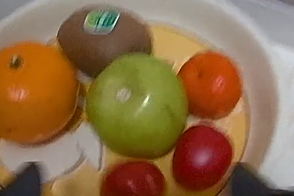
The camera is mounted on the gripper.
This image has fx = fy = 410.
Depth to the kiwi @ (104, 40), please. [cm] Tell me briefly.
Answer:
About 23.7 centimeters from the camera.
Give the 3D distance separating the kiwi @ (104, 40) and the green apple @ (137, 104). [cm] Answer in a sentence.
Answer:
I'd say 5.9 centimeters.
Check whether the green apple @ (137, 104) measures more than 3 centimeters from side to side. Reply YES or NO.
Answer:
YES
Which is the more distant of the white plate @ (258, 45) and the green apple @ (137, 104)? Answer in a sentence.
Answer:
The white plate is further away.
